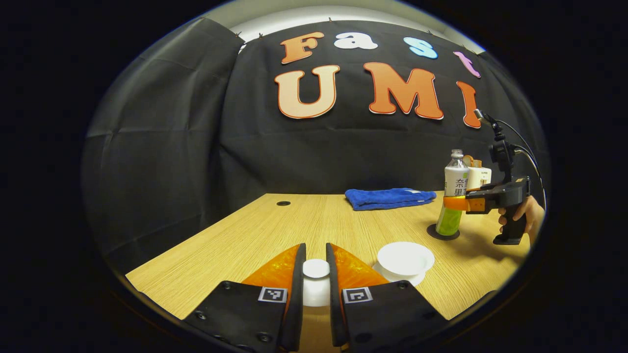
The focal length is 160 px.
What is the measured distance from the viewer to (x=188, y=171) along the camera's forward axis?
1.685 feet

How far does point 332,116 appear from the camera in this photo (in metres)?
0.66

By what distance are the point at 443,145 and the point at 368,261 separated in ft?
2.36

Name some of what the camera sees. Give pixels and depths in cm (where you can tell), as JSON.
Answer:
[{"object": "bottle", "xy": [453, 190]}, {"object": "white teacup lid", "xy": [316, 275], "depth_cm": 9.8}]

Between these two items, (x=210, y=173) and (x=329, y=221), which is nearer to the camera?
(x=329, y=221)

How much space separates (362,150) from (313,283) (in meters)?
0.66

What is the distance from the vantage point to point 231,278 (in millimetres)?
187

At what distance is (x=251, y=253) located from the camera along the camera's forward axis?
0.28 meters

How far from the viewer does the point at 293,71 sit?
63.5cm

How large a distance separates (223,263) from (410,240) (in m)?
0.42

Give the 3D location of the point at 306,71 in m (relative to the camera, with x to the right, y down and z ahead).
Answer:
(-0.040, -0.623, 0.626)

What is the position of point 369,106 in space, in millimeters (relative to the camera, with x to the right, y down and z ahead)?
(246, -371, 609)

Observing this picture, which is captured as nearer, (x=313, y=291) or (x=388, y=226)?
(x=313, y=291)

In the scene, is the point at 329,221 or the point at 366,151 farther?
the point at 366,151

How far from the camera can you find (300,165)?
2.430 ft

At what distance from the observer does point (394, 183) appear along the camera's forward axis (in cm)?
67.2

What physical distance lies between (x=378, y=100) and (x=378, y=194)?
0.48 meters

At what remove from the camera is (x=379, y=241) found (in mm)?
328
